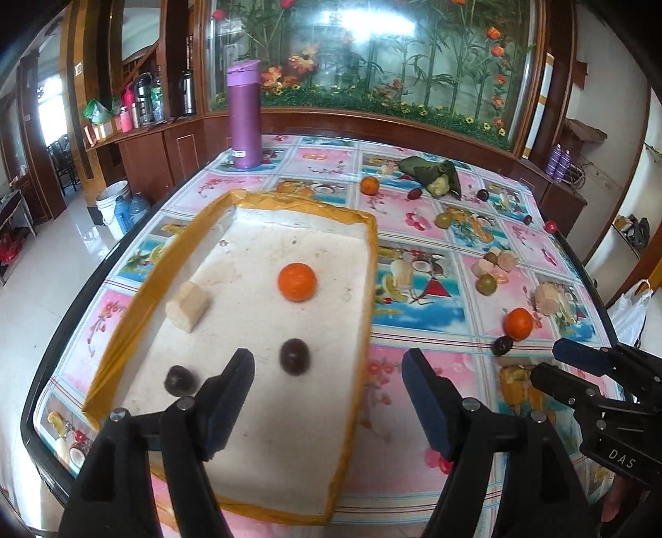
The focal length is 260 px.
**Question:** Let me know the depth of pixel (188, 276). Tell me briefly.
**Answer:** The camera is 9.3 inches from pixel (188, 276).

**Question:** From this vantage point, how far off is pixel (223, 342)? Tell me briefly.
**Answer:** 7.9 inches or so.

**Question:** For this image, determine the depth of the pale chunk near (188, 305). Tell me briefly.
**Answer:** 7.6 inches from the camera.

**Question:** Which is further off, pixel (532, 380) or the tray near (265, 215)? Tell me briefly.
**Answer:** The tray near (265, 215) is deeper.

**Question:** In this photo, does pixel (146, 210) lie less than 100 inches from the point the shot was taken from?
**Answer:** yes

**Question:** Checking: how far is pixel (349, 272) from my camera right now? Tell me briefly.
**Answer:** Close to 10.5 inches.

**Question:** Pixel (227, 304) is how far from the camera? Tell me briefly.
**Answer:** Estimated at 9.0 inches.

